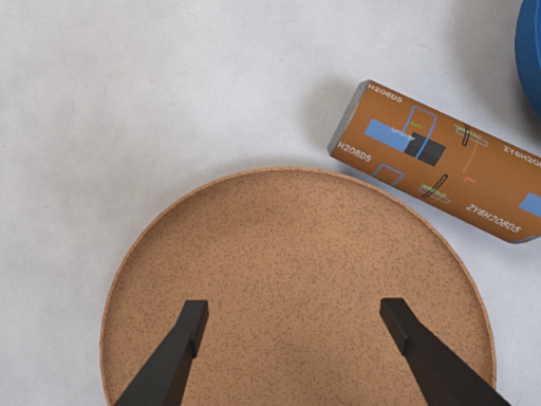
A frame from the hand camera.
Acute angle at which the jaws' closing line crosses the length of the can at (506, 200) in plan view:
27°
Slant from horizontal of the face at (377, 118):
0°
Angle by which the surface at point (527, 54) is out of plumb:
5°
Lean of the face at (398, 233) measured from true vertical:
67°
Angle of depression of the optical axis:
84°
